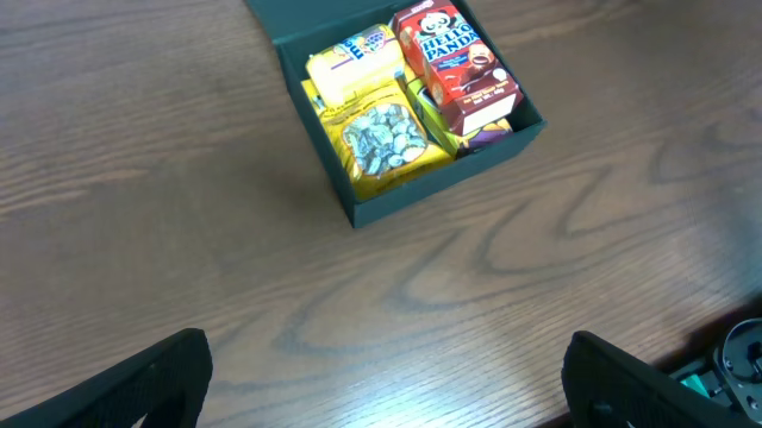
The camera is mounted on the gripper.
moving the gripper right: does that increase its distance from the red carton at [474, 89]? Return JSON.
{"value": false}
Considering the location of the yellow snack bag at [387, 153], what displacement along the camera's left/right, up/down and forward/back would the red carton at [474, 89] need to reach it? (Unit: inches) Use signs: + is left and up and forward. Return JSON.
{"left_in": 3.1, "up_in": -2.0, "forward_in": 1.7}
